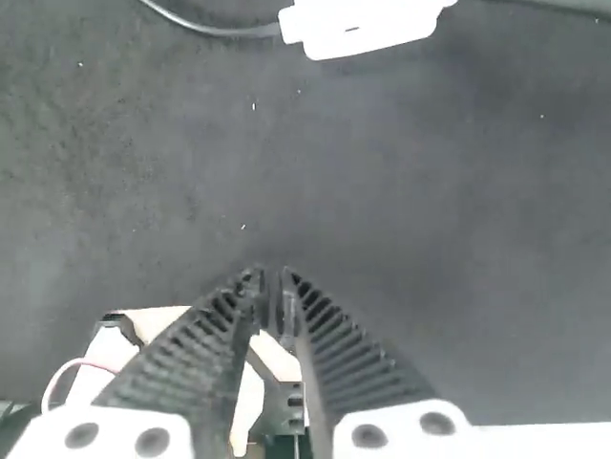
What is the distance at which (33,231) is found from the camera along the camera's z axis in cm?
21.8

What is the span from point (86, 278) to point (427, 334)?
0.19 meters

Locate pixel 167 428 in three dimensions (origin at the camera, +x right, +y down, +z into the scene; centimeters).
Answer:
(-2.5, 3.4, 7.3)

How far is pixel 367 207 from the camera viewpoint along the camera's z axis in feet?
0.68

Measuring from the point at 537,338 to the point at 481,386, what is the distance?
4.3cm

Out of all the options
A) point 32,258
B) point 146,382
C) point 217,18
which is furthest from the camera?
point 32,258

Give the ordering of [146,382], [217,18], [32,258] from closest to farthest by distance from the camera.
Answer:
[146,382] → [217,18] → [32,258]

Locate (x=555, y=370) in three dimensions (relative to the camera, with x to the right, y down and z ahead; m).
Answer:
(0.138, 0.080, 0.248)

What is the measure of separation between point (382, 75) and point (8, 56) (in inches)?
6.39

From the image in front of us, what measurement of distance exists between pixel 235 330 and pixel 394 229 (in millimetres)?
127

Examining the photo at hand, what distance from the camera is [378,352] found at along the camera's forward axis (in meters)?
0.10

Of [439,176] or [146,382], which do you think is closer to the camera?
[146,382]

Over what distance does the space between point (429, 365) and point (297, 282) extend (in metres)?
0.15

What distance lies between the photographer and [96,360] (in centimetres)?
23.6

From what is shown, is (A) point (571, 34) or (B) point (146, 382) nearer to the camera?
(B) point (146, 382)

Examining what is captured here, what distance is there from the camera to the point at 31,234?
219mm

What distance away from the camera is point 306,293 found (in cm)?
12.0

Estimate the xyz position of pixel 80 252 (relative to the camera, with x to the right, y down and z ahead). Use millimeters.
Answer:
(-120, 12, 222)

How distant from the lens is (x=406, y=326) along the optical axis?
236 millimetres

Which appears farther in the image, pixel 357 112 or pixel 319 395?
pixel 357 112

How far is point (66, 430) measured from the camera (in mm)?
73

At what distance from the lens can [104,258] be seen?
22.3 cm

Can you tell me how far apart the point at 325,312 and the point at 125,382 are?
48mm
